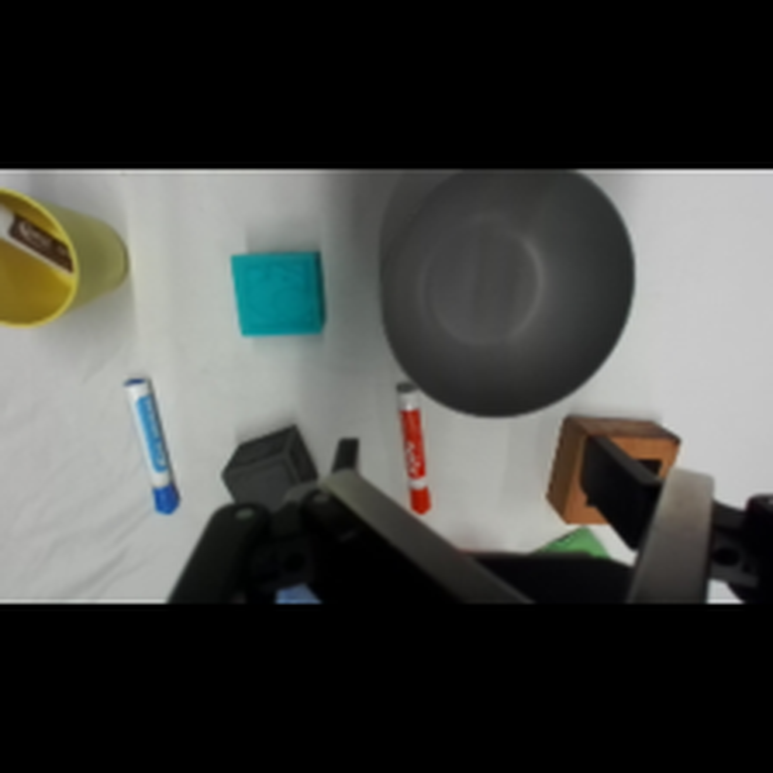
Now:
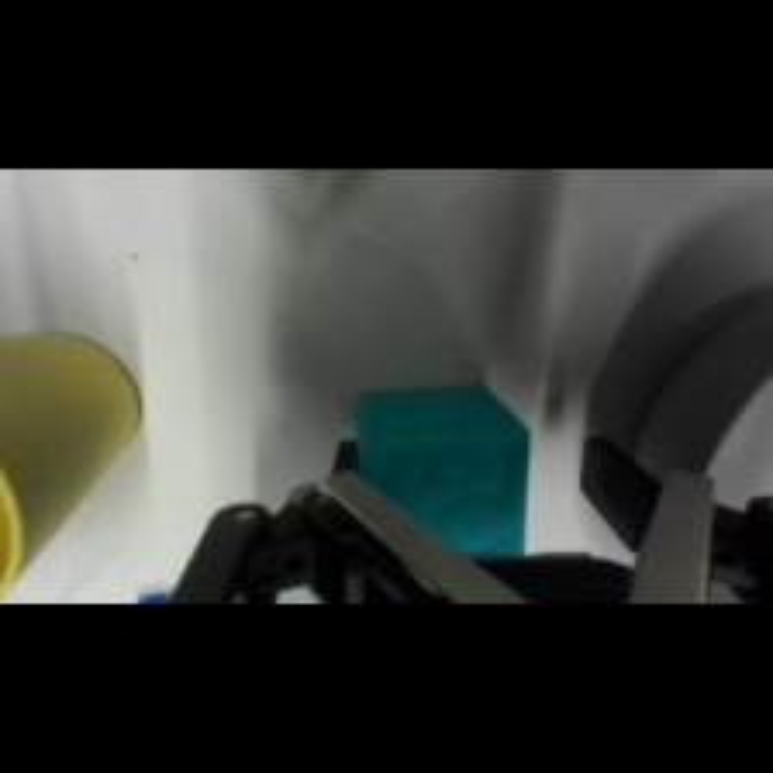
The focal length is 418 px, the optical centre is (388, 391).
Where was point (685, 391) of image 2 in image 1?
[407, 243]
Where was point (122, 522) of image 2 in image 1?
[120, 333]
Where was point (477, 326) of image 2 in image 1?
[312, 216]
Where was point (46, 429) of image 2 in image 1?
[86, 241]
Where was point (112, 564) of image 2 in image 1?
[114, 359]
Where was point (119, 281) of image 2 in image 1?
[115, 187]
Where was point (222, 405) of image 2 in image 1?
[174, 261]
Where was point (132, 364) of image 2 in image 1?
[123, 235]
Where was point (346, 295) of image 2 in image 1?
[238, 197]
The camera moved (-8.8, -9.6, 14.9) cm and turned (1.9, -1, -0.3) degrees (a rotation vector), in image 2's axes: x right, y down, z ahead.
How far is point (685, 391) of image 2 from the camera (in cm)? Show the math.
Same point in image 1: (407, 243)
Lens distortion: small
With the camera's turn undone = (407, 243) rotated by (-1.9, 1, 0.3) degrees = (415, 258)
Shift in x = 415 - 685 = -270 px
Pixels from centre = 415 - 388 = 27 px
Depth = (focal length × move right - pixels from centre × move ahead) / shift = (418 × (-8.8) - 27 × 14.9) / (-270) = (-3678.4 - 402.3) / (-270) = -4080.7 / (-270) = 15.1 cm
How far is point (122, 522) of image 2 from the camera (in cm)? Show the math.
Same point in image 1: (120, 333)
Lens distortion: small
With the camera's turn undone = (120, 333) rotated by (-1.9, 1, 0.3) degrees = (132, 346)
Shift in y = 346 - 522 = -176 px
Pixels from centre = 346 - 391 = -45 px
Depth = (focal length × move down - pixels from centre × move ahead) / shift = (418 × (-9.6) - (-45) × 14.9) / (-176) = (-4012.8 - (-670.5)) / (-176) = -3342.3 / (-176) = 19.0 cm
